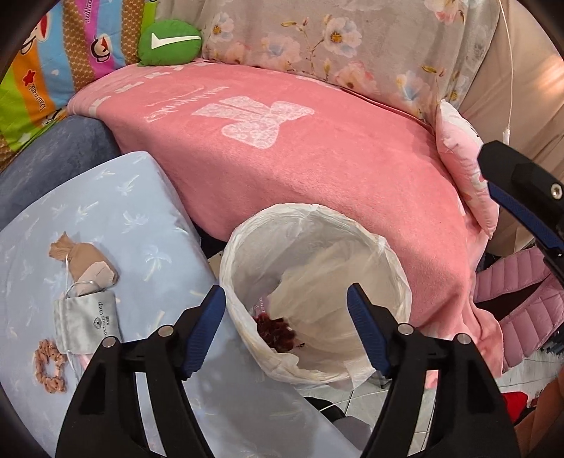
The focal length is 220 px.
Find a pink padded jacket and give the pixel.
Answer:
(518,292)

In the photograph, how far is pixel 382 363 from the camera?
66 mm

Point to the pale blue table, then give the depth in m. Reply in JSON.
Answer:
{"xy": [141, 218], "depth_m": 0.268}

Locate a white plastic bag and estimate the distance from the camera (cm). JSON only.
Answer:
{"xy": [317, 247], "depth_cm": 38.0}

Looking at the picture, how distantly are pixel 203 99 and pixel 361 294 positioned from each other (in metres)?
0.57

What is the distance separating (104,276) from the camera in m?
0.19

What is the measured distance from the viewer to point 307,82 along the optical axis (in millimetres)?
694

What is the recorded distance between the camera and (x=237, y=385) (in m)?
0.17

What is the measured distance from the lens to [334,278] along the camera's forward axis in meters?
0.41

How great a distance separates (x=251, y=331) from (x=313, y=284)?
0.821ft

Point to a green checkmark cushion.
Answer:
(169,42)

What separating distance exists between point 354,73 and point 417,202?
639mm

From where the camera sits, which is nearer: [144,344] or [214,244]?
[144,344]

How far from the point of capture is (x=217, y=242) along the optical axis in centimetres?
49.7

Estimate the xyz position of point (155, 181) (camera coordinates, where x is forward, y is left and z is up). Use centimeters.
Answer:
(32.2, 23.0, 8.5)

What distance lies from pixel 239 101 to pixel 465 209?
0.74 m

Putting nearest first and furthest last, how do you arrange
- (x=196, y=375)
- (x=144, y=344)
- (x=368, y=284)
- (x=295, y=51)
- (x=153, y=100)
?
1. (x=144, y=344)
2. (x=196, y=375)
3. (x=368, y=284)
4. (x=153, y=100)
5. (x=295, y=51)

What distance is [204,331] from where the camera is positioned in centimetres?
8.4

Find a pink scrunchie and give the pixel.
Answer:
(49,366)

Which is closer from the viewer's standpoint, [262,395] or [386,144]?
[262,395]

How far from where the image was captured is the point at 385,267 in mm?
300

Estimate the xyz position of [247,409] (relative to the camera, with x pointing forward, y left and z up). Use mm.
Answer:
(159, 40, -180)

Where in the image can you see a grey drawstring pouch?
(86, 324)
